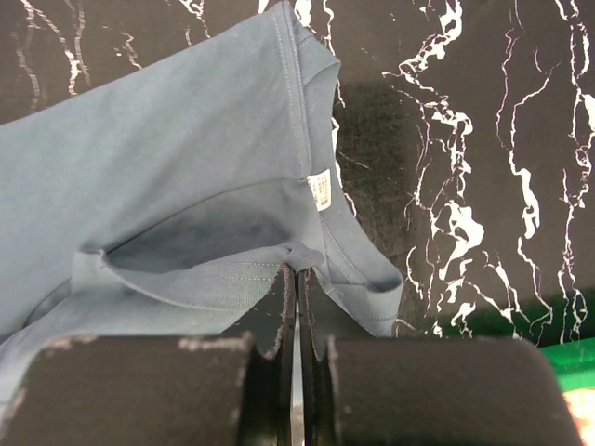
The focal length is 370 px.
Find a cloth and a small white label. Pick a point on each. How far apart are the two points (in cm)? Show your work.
Cloth: pixel (158, 202), depth: about 24.5 cm
Small white label: pixel (319, 183), depth: about 24.9 cm
Gap across the image: about 10.9 cm
Depth gap = 24.9 - 24.5 = 0.4 cm
Total distance = sqrt(gap across the image^2 + depth gap^2) = sqrt(10.9^2 + 0.4^2) = 10.9 cm
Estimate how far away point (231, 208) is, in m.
0.25
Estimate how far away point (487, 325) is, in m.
0.28
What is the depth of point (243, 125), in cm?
25.0
